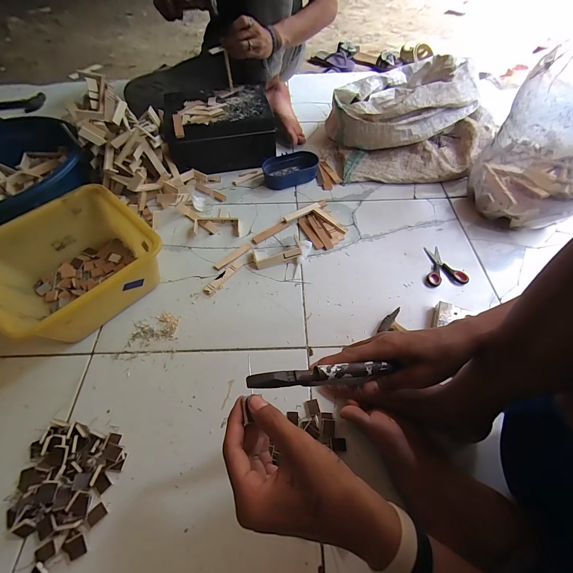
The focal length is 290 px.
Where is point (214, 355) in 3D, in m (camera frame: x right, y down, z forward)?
(-0.132, 0.126, 0.528)

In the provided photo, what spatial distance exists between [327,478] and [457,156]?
2.817 feet

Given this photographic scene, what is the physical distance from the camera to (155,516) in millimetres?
397

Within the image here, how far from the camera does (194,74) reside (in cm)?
94.9

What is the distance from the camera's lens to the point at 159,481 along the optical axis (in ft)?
1.379

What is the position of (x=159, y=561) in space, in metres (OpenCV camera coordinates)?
(-0.164, 0.355, 0.371)

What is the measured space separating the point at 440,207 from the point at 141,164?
2.556 ft

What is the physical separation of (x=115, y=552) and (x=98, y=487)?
0.273 ft

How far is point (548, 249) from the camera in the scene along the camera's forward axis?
647mm

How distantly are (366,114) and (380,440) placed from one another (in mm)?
747

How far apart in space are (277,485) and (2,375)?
566mm

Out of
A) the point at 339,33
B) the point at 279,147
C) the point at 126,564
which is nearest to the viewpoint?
the point at 126,564

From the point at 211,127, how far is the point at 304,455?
73.5 cm

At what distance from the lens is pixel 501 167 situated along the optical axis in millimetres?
671

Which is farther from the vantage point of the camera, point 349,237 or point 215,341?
point 349,237

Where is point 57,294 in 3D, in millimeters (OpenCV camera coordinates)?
(-465, 16, 583)

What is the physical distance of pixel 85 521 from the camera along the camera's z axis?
0.387 meters

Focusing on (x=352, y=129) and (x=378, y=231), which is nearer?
(x=378, y=231)

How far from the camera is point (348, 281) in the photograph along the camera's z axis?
62.4cm

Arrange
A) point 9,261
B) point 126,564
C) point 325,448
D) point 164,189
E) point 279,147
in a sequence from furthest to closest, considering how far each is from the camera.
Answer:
point 279,147 > point 164,189 > point 9,261 > point 126,564 > point 325,448

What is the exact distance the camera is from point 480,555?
0.325 metres

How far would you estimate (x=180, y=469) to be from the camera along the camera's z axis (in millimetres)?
430

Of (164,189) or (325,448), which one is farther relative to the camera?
(164,189)
